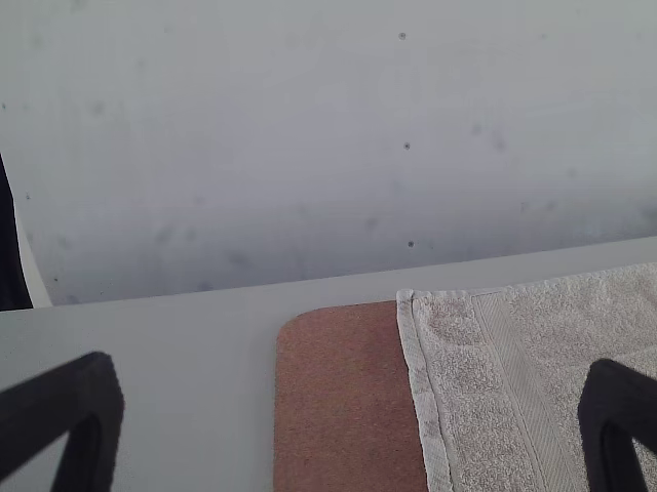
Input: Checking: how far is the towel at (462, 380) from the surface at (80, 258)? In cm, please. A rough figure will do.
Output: Straight line: 64 centimetres.
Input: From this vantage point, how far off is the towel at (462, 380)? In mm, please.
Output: Approximately 376 millimetres.
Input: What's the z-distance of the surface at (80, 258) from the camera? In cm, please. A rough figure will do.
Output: It's roughly 78 centimetres from the lens.
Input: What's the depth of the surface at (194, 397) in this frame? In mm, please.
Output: The depth is 385 millimetres.
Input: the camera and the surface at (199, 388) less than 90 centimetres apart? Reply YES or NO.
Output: YES.
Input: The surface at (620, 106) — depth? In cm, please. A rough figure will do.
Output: That's 72 centimetres.
